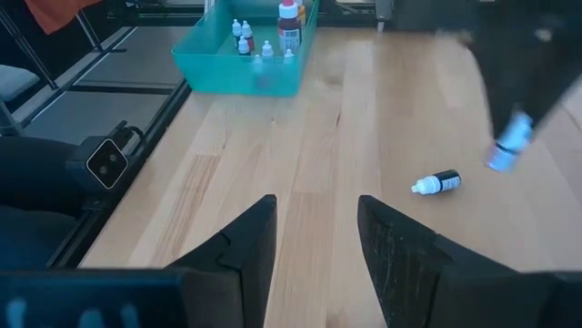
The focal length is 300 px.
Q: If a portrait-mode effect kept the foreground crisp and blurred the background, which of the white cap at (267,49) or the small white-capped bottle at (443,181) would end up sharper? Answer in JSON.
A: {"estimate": "the small white-capped bottle"}
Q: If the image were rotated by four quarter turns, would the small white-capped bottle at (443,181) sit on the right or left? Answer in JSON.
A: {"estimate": "right"}
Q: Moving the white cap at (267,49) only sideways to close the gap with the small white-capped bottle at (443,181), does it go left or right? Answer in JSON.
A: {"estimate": "right"}
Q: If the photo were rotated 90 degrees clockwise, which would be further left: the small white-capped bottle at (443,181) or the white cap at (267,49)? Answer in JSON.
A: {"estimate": "the small white-capped bottle"}
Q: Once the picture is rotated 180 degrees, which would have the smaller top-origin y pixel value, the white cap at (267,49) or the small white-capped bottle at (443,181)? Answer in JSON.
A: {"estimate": "the small white-capped bottle"}
